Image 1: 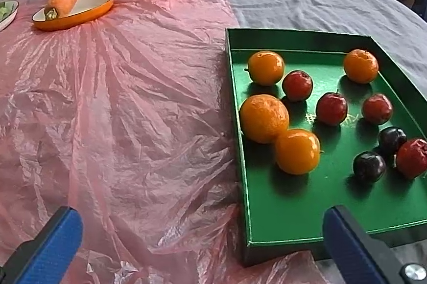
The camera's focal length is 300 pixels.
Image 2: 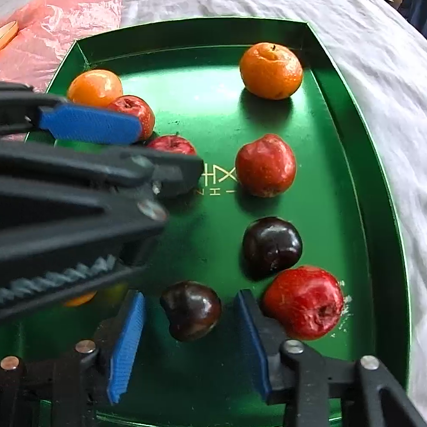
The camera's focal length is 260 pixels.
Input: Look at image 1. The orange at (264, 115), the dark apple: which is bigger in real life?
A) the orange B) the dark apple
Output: A) the orange
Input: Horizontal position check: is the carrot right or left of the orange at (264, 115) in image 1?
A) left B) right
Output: A) left
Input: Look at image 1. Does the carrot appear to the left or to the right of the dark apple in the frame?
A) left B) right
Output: A) left
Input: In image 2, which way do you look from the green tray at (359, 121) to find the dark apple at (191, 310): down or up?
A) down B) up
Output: A) down
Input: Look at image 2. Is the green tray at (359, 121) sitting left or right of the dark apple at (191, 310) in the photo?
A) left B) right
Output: B) right
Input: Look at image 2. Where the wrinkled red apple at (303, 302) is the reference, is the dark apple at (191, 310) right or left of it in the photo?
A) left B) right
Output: A) left
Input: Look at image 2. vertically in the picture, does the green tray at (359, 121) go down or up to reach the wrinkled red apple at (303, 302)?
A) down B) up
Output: A) down
